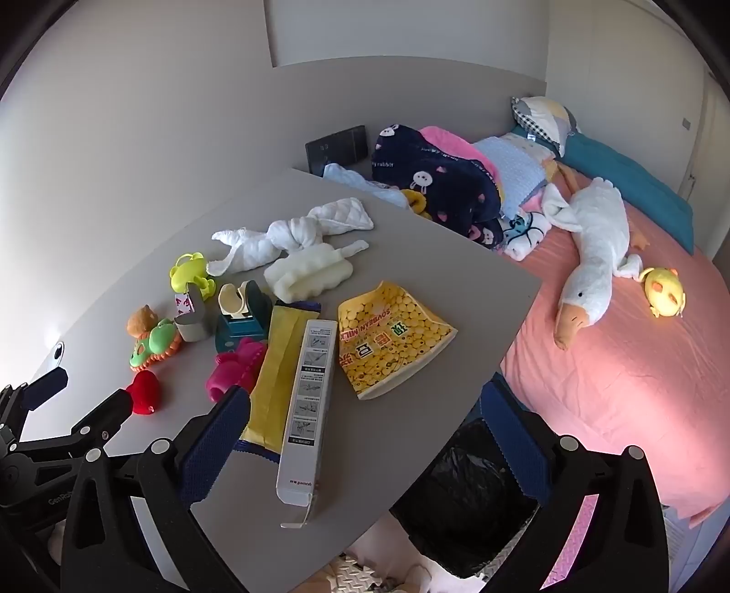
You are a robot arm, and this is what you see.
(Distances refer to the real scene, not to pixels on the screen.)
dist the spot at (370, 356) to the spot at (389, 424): 0.058 meters
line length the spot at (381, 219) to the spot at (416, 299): 0.143 meters
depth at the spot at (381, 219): 0.367 meters
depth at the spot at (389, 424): 0.205 meters
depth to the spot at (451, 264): 0.308 meters
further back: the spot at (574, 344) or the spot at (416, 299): the spot at (574, 344)
